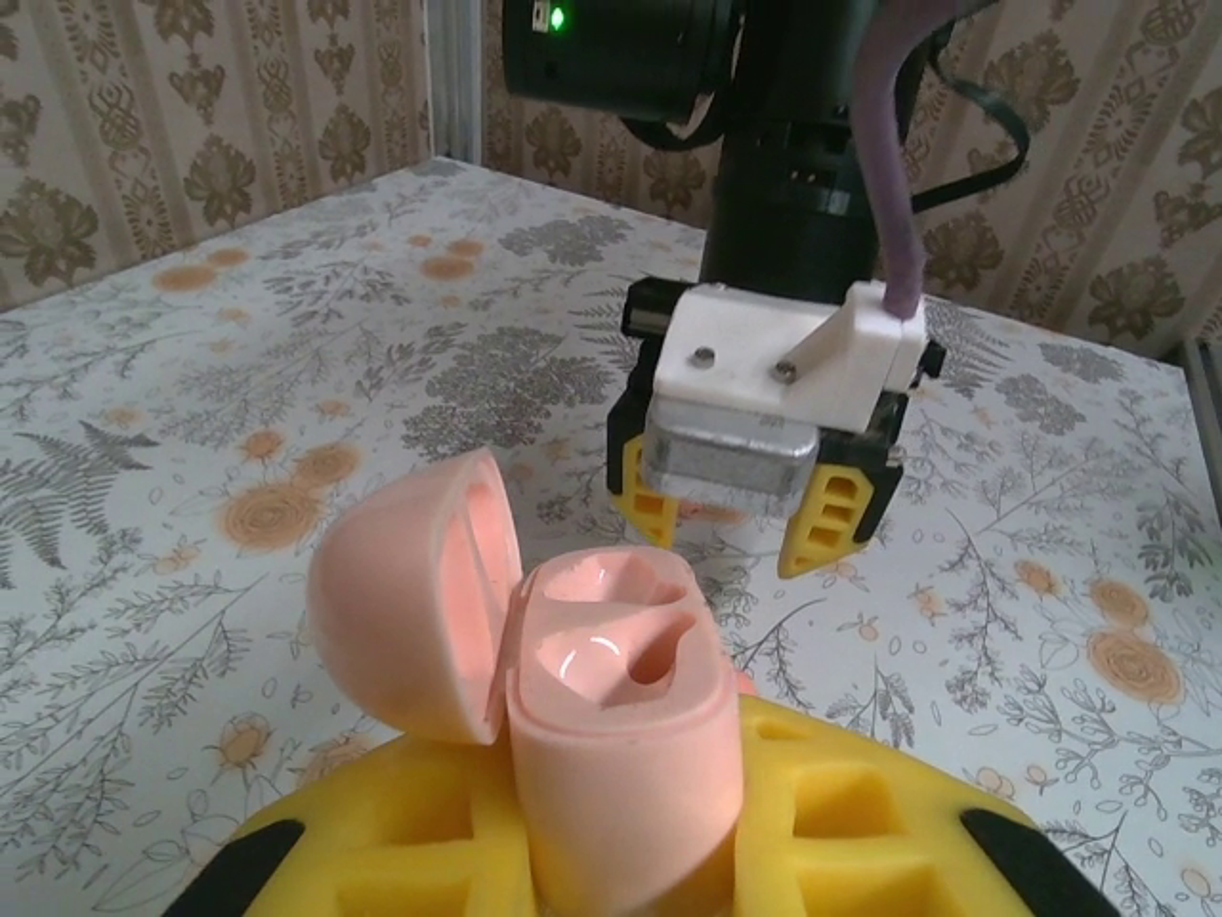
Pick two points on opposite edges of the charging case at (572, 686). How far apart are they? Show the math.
Actual size ≈ 4.3 cm
Edge pixels: (381, 490), (725, 843)
Size in pixels = √((725 - 381)² + (843 - 490)²) = 493 px
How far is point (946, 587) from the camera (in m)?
0.357
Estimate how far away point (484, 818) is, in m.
0.062
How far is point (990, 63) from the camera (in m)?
0.571
